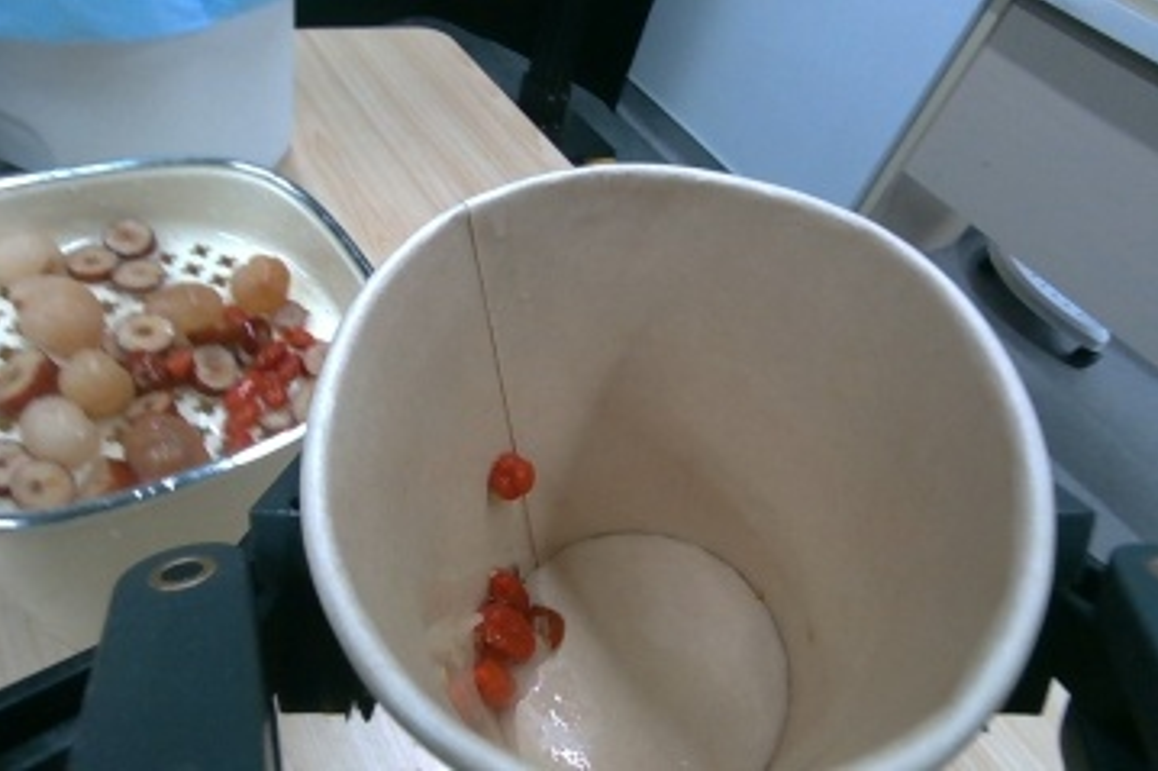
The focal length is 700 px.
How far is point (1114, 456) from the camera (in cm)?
147.5
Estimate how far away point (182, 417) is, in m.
0.215
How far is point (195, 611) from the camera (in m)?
0.060
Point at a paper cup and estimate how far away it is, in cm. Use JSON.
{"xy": [656, 327], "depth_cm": 11.9}
